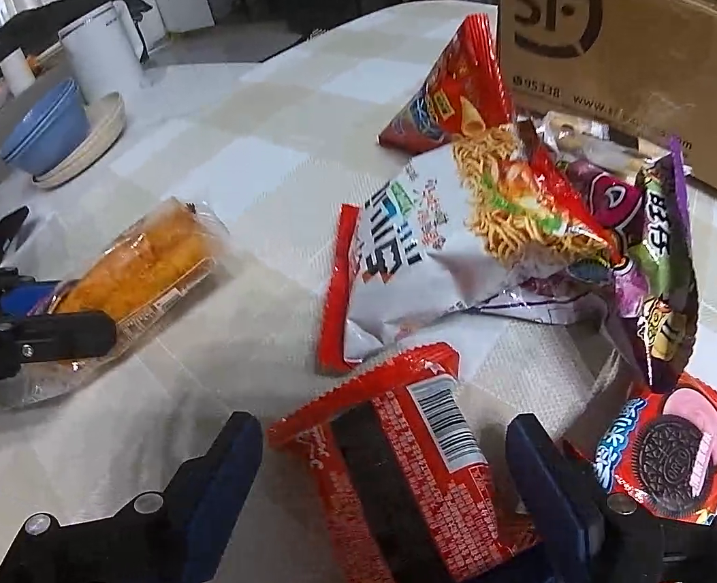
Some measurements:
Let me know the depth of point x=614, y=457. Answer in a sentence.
The range from the camera to point x=614, y=457 is 93 mm.
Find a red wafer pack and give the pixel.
x=404, y=477
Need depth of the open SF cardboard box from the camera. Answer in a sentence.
The open SF cardboard box lies at roughly 155 mm from the camera.
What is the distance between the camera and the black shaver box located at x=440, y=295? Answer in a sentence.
This image doesn't seem to have a black shaver box in it.
